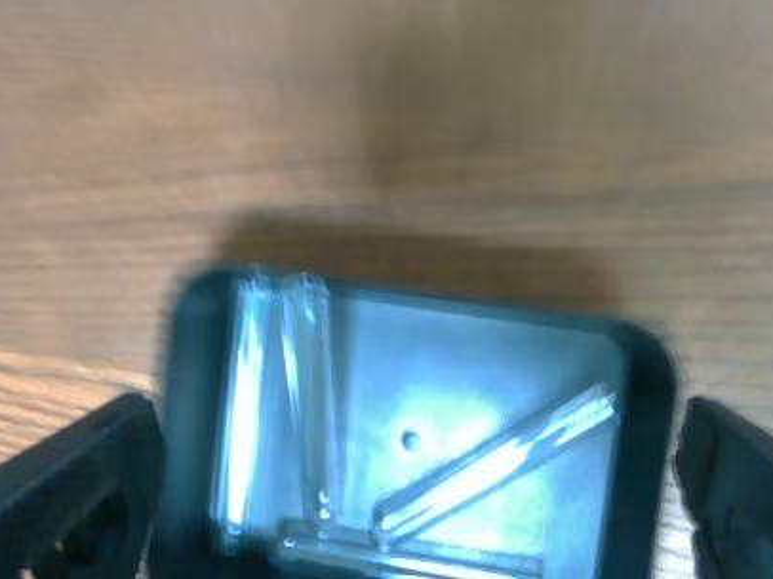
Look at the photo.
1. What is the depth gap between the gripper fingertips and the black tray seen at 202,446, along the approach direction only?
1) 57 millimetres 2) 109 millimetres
2) 109 millimetres
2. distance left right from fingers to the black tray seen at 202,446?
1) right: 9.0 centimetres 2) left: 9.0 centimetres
2) left: 9.0 centimetres
